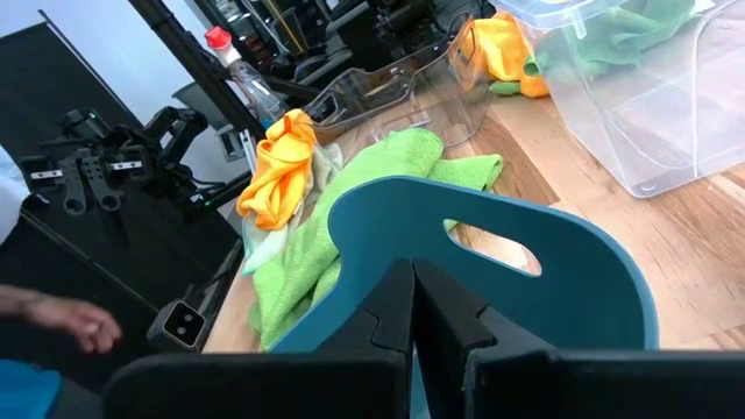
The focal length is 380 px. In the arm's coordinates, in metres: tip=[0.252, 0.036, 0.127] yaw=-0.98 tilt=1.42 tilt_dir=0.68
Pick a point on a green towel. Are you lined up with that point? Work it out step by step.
Green towel: pixel (296, 278)
Where the gripper would land if lowered vertically: below the picture
Error right in the picture ≈ -0.137 m
Error up in the picture ≈ 0.151 m
Picture right, in the arm's axes = (cos(yaw), sin(yaw)) = (cos(-0.98), sin(-0.98)) = (0.557, -0.830)
Picture up, in the arm's axes = (-sin(yaw), cos(yaw)) = (0.830, 0.557)
Move = error right × picture right + error up × picture up = -0.137 × (0.557, -0.830) + 0.151 × (0.830, 0.557) = (0.049, 0.198) m
New position = tip + move = (0.252, 0.036) + (0.049, 0.198) = (0.301, 0.234) m
Length of the move = √(0.049² + 0.198²) = 0.204 m
Lined up (within 0.02 m)? 0.204 ≥ 0.02, so no
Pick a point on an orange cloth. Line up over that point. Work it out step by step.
Orange cloth: pixel (272, 196)
Where the gripper would land if lowered vertically: below the picture
Error right in the picture ≈ -0.231 m
Error up in the picture ≈ 0.378 m
Picture right, in the arm's axes = (cos(yaw), sin(yaw)) = (cos(-0.98), sin(-0.98)) = (0.557, -0.830)
Picture up, in the arm's axes = (-sin(yaw), cos(yaw)) = (0.830, 0.557)
Move = error right × picture right + error up × picture up = -0.231 × (0.557, -0.830) + 0.378 × (0.830, 0.557) = (0.185, 0.402) m
New position = tip + move = (0.252, 0.036) + (0.185, 0.402) = (0.437, 0.438) m
Length of the move = √(0.185² + 0.402²) = 0.443 m
Lined up already (within 0.02 m)? 0.443 ≥ 0.02, so no
